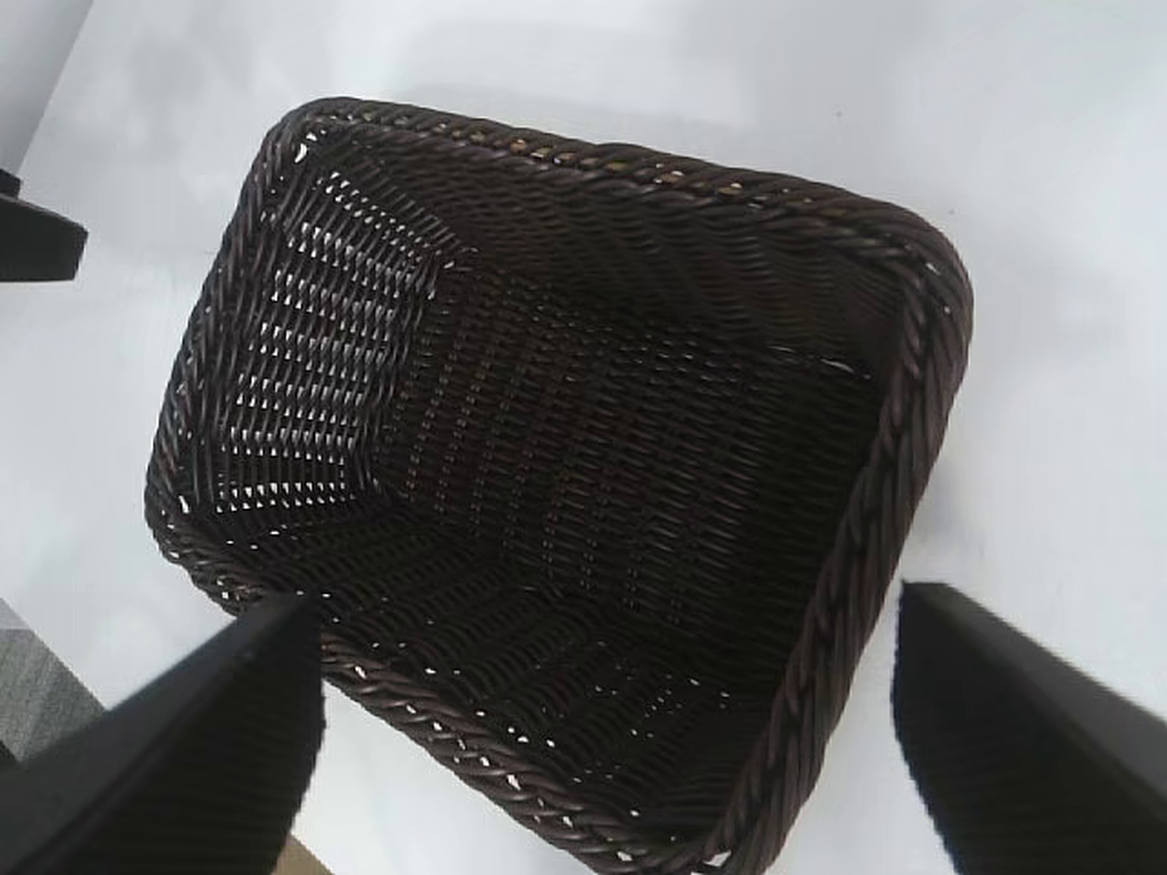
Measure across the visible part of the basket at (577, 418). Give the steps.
Physical size: about 18.6 cm
Edges: (430, 752), (648, 152)
Apparent size = sqrt((648 - 430)^2 + (752 - 152)^2) = 638 px
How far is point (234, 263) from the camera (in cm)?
38.1
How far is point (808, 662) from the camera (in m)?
0.214
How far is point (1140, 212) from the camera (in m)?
0.313
